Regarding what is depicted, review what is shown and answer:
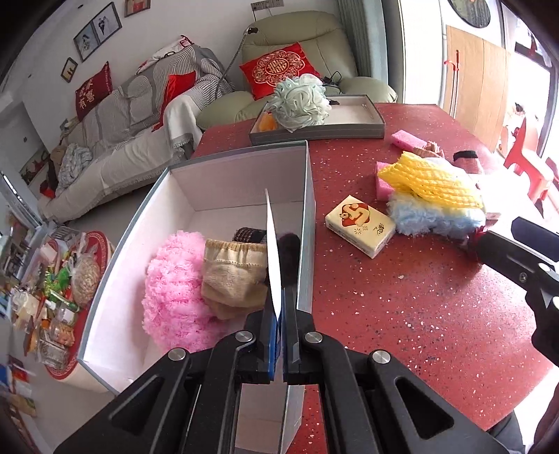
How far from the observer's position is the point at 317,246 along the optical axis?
255mm

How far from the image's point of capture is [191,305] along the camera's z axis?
0.17 metres

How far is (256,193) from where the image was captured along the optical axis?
29.9cm

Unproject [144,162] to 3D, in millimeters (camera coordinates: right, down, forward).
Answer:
(-867, -486, 1106)

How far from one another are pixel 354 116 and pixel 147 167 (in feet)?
4.10

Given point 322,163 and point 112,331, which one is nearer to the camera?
point 112,331

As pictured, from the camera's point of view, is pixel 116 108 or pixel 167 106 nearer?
pixel 167 106

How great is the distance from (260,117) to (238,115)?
525 mm

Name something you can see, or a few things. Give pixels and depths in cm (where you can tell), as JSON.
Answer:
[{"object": "white card", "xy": [273, 258], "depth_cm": 11.2}, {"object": "grey box", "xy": [309, 224]}]

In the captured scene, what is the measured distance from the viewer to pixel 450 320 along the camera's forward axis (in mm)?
162

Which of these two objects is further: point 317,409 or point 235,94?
point 235,94

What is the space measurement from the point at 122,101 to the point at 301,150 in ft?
6.96

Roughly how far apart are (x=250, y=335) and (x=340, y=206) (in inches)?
8.31

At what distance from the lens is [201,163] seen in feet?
0.85

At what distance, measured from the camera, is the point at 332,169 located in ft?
1.10

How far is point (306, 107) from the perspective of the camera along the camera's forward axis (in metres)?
0.34

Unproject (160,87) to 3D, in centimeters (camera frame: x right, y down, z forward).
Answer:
(-96.1, -121.2, 120.4)

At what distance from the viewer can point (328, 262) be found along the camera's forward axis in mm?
239
